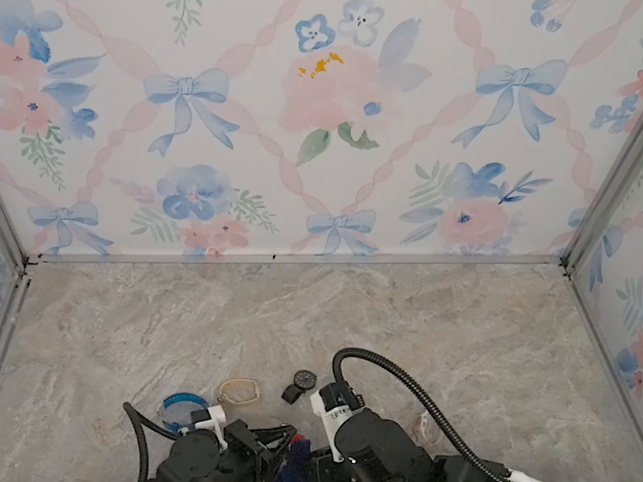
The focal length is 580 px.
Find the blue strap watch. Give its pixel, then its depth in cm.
(178, 412), 100.7 cm
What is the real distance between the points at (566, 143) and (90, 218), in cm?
92.9
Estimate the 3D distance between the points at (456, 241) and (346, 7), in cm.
55.5
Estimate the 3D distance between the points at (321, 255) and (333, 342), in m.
0.25
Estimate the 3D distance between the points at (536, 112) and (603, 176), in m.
0.21
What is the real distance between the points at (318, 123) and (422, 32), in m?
0.22
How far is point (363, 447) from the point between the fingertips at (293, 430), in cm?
24.7
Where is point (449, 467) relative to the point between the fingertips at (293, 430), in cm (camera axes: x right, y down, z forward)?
14.6, -0.5, -22.7
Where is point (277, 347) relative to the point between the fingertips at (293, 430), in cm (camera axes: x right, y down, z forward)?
-1.6, -10.4, 27.5
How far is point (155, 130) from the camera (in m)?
1.04
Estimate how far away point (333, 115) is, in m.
1.02
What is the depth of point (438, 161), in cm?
109.5
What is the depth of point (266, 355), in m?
1.09
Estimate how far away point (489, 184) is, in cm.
113.1
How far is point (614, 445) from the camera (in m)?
0.97
